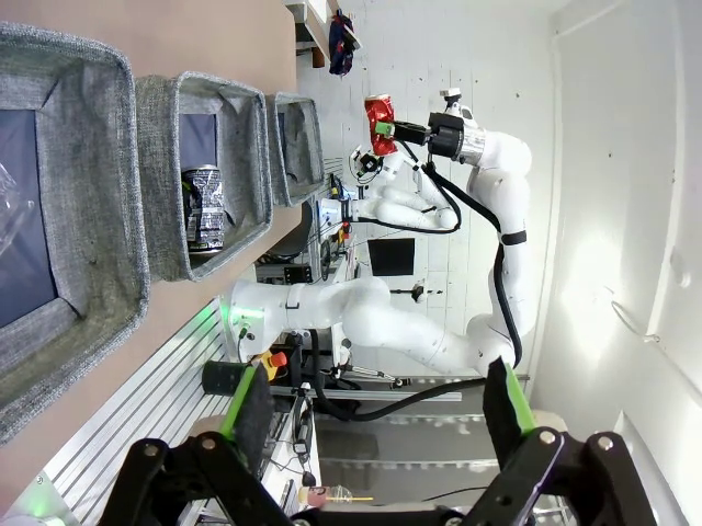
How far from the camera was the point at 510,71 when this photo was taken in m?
3.170

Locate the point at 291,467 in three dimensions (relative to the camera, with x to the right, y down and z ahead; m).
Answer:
(-0.188, 0.580, 1.054)

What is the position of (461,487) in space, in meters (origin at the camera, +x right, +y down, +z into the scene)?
(0.861, 1.782, 2.836)

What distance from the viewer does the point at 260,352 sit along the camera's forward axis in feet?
3.298

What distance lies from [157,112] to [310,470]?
1.142 metres

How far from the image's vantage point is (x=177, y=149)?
0.334 metres

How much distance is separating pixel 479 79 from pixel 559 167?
42.99 inches

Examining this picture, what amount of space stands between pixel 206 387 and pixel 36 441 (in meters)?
0.606

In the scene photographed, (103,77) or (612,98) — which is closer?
(103,77)

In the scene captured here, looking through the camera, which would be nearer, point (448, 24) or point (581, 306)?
point (581, 306)

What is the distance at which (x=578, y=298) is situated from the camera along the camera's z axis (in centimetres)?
289.6

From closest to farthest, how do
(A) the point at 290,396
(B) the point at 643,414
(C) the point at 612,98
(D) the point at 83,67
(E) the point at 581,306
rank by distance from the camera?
1. (D) the point at 83,67
2. (A) the point at 290,396
3. (B) the point at 643,414
4. (C) the point at 612,98
5. (E) the point at 581,306

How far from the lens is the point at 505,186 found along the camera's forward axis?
724 mm

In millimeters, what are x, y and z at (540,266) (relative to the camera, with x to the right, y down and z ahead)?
(1805, -20, 3617)

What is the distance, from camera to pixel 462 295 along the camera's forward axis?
3772 mm

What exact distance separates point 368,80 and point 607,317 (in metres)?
2.837

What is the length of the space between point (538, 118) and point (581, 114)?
0.567 m

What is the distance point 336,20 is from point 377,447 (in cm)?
338.8

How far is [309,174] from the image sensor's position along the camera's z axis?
0.955 metres

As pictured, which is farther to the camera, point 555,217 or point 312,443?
point 555,217

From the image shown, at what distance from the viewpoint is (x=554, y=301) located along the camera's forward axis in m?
3.396

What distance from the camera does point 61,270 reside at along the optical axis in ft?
0.899

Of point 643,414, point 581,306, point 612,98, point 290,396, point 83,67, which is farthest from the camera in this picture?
point 581,306
